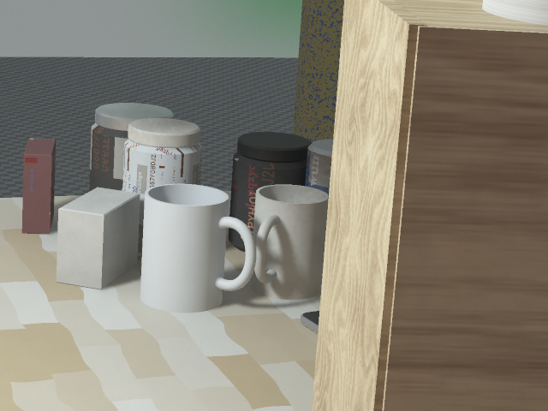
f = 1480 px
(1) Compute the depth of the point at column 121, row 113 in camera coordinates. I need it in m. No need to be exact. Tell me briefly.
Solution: Approximately 1.5 m.
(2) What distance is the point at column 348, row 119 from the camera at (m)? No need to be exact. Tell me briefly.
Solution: About 0.9 m.
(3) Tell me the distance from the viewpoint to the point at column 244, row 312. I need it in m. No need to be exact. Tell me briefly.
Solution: Roughly 1.3 m.
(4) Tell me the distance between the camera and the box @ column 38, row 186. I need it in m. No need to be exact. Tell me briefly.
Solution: Depth: 1.5 m.
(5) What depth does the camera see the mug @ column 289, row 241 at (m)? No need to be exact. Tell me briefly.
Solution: Somewhere near 1.4 m.
